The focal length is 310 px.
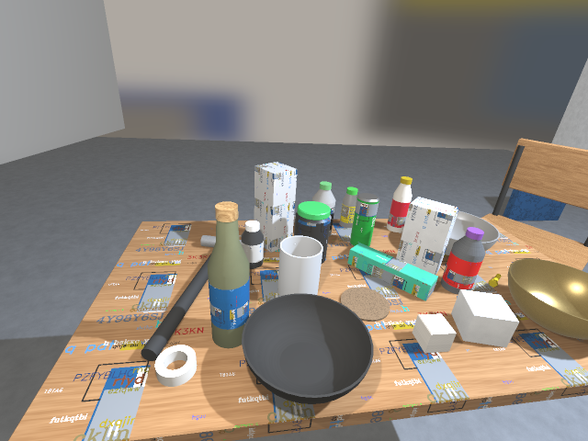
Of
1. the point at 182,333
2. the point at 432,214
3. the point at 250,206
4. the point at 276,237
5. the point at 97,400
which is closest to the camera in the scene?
the point at 97,400

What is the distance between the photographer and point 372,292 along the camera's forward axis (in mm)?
630

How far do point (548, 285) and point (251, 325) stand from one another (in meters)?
0.622

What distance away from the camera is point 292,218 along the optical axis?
754mm

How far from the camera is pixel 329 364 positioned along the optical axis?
1.542 feet

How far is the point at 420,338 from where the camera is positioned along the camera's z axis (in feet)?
1.695

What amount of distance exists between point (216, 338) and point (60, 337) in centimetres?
122.8

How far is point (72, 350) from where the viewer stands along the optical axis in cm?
46.7

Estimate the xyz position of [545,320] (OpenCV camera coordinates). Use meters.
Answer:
(0.432, 0.171, 0.536)

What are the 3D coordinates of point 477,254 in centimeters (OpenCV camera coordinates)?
(35.7, 6.5, 60.7)

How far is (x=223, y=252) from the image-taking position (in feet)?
1.392

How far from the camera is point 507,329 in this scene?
0.511 metres

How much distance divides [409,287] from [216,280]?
0.403 meters

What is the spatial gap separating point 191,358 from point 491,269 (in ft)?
2.264

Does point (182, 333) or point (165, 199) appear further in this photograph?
point (165, 199)

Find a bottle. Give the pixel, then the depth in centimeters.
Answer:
(228, 279), 43.1 centimeters

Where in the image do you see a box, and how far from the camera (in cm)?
(484, 318), 50.8 cm

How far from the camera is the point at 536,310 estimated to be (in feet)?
1.773

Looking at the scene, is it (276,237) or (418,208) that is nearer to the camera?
(418,208)
